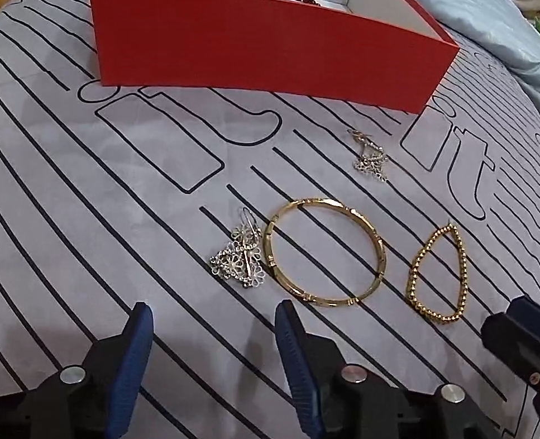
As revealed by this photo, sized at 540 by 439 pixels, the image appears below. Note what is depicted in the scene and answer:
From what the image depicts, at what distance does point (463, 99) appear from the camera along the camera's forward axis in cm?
27.9

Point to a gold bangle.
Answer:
(326, 260)

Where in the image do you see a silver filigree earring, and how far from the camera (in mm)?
[240,259], 148 mm

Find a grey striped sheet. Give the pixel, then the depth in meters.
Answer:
(17, 220), 0.127 meters

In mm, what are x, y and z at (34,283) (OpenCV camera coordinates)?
(-97, 27, 118)

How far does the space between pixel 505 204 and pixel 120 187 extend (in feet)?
0.862

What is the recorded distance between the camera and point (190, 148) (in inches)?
6.69

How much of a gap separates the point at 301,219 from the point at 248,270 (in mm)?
38

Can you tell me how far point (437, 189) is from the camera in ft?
0.675

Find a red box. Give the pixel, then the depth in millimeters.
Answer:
(268, 41), 173 millimeters

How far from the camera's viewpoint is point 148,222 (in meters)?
0.146

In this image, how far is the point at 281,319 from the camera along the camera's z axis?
0.115 meters

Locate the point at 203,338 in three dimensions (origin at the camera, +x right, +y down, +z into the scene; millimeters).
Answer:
(-25, 47, 128)

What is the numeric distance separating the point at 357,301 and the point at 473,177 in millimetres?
149

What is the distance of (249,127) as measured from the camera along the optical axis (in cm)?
18.7

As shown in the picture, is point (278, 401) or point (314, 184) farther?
point (314, 184)

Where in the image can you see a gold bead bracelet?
[438,273]

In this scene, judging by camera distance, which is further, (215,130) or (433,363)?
(215,130)

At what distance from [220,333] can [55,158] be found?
11.8cm

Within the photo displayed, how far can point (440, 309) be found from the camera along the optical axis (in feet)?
0.533

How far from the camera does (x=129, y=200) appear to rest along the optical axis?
0.148 metres
